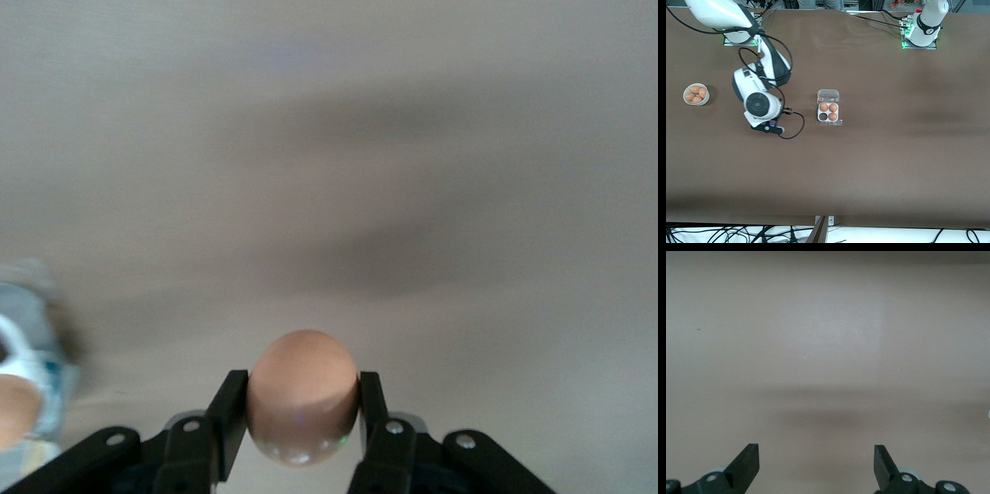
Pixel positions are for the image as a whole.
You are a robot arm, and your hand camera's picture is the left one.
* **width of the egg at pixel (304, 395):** 4 cm
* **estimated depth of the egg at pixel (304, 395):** 13 cm
